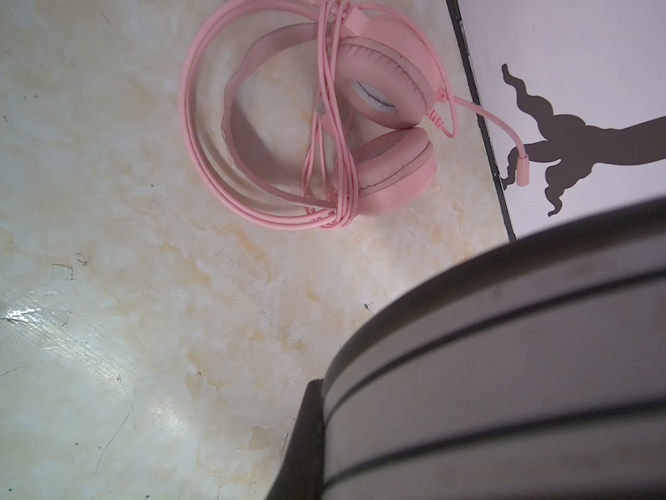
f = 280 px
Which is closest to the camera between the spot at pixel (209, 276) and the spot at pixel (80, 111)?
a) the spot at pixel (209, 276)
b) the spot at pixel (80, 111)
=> b
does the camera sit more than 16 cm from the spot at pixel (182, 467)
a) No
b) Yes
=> b
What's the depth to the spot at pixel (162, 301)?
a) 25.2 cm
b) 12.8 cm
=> a
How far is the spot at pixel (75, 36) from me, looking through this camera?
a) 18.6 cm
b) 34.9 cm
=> a
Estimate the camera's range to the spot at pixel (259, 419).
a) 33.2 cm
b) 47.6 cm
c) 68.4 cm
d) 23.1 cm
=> a
